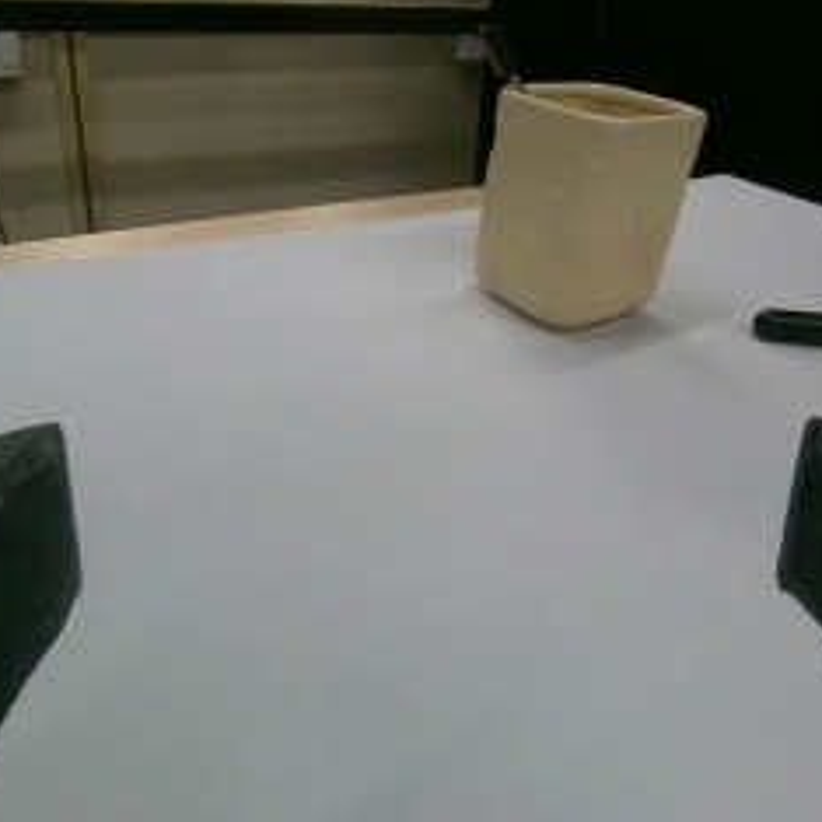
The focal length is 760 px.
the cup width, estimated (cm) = 9.6
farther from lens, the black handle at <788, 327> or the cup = black handle
